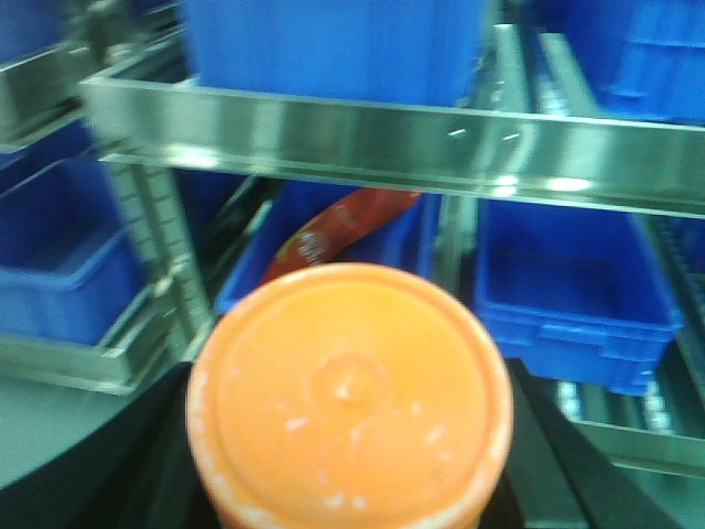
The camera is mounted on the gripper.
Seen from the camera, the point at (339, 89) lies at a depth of 606 millimetres.
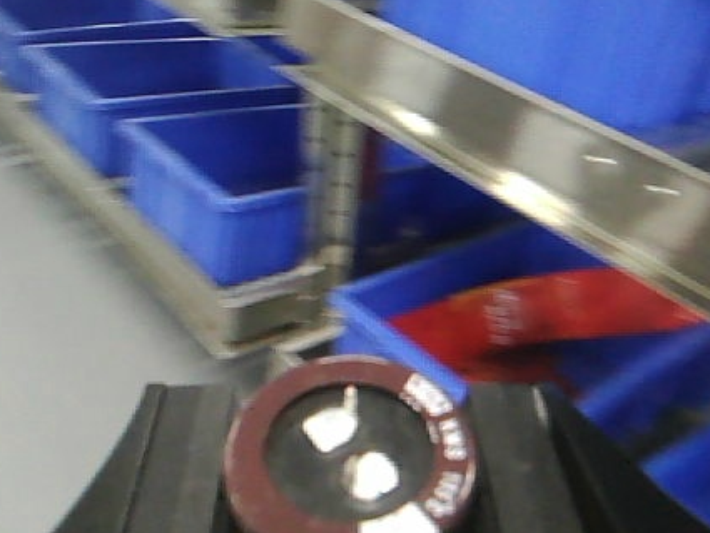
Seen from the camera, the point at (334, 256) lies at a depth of 1248 millimetres.
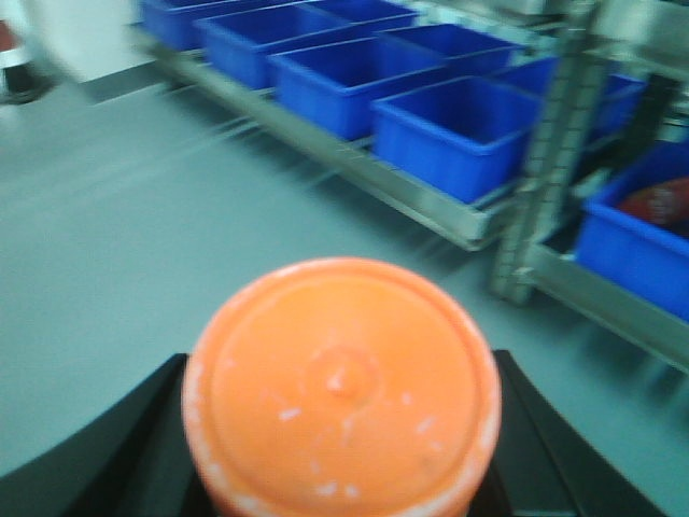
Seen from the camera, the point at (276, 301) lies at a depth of 110 millimetres.
